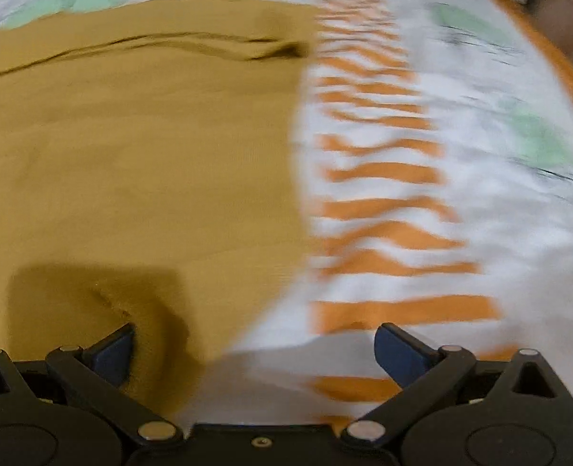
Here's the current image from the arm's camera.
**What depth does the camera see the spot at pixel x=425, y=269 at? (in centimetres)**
18.1 centimetres

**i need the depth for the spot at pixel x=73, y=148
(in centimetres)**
19.8 centimetres

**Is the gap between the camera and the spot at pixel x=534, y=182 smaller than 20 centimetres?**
No

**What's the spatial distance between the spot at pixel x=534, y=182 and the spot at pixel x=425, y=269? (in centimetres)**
17.5 centimetres

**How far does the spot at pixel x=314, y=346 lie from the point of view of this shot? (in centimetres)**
14.9 centimetres

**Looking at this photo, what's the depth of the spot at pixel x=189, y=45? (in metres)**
0.276 metres

